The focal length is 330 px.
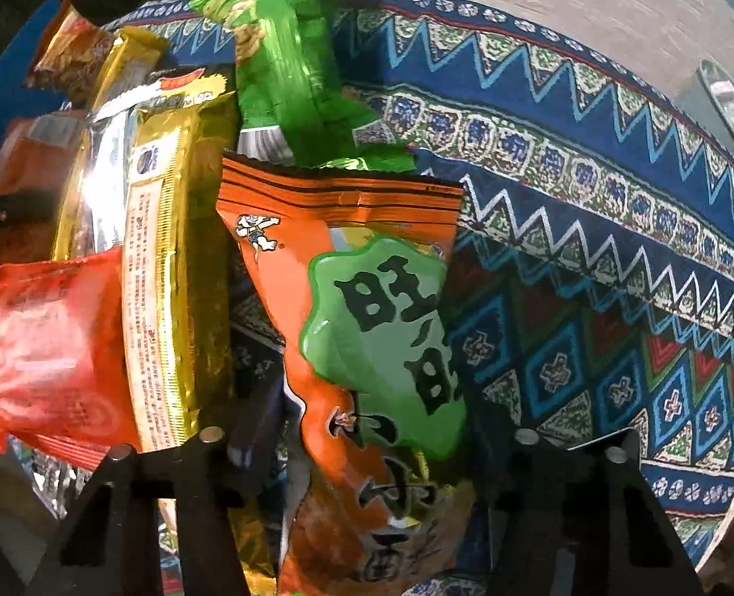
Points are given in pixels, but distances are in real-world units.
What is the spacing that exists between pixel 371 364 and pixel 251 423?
38 millimetres

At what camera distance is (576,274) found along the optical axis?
118 mm

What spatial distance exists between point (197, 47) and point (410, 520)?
0.273 m

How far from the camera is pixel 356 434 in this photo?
0.076 meters

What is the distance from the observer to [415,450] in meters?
0.078

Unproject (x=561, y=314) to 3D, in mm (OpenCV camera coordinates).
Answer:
(80, 7, 118)

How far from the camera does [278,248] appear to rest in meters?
0.085

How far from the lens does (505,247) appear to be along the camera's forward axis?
124mm

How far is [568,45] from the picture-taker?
4.14 inches

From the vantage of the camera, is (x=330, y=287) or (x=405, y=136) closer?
(x=330, y=287)

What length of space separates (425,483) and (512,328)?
0.073 m

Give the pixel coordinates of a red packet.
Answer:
(42,350)

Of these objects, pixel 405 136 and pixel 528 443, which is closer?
pixel 528 443

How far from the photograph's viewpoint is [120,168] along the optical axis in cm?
10.1

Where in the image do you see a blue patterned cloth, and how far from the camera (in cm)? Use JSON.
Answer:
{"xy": [618, 277], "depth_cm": 11.3}

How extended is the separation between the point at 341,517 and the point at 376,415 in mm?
30

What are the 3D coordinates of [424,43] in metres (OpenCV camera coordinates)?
(0.029, -0.125, 0.123)

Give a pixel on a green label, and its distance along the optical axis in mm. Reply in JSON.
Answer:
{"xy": [374, 350], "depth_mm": 80}

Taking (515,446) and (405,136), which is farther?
(405,136)

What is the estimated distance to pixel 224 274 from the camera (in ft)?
0.391
